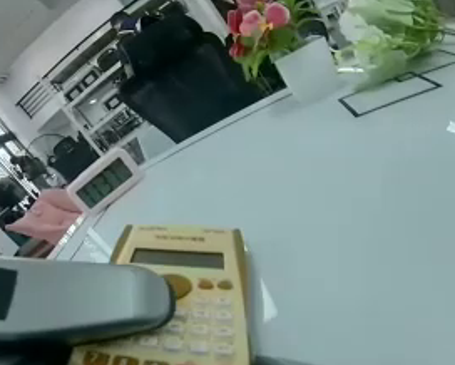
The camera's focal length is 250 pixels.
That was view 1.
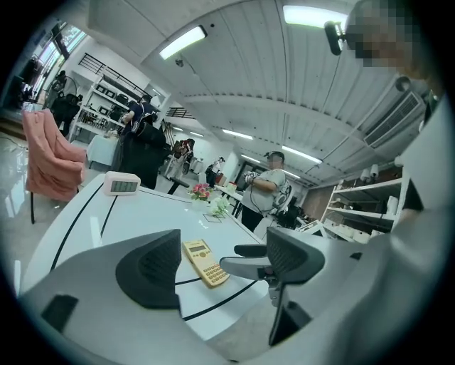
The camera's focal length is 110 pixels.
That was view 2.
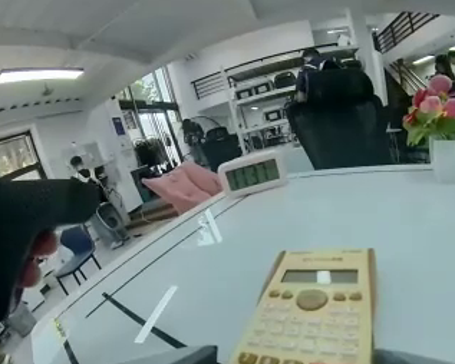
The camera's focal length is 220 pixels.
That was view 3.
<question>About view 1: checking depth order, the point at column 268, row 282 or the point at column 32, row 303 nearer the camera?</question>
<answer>the point at column 32, row 303</answer>
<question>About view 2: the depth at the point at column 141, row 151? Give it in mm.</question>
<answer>806 millimeters</answer>
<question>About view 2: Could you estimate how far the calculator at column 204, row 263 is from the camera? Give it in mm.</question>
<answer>235 millimeters</answer>
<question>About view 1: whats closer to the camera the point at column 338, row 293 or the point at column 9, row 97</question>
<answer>the point at column 338, row 293</answer>
